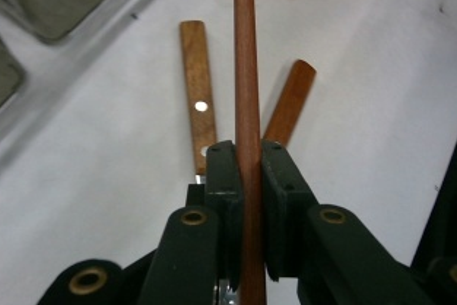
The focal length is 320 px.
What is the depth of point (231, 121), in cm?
18.9
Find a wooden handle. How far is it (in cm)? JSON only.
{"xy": [300, 80], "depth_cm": 19.1}
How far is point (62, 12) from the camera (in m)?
0.17
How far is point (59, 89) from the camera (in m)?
0.18
